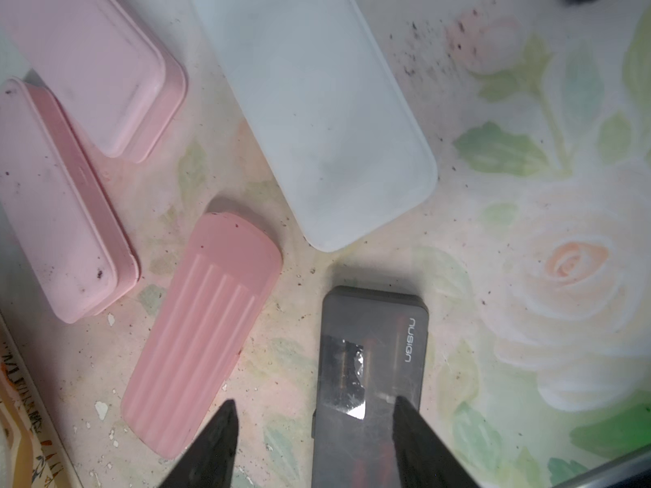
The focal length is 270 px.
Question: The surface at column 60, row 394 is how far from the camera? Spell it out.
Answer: Twenty-nine centimetres.

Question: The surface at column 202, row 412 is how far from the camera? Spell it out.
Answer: Twenty-three centimetres.

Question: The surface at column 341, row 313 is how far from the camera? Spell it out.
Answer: Eighteen centimetres.

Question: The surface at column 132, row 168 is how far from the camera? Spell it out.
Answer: Twenty-four centimetres.

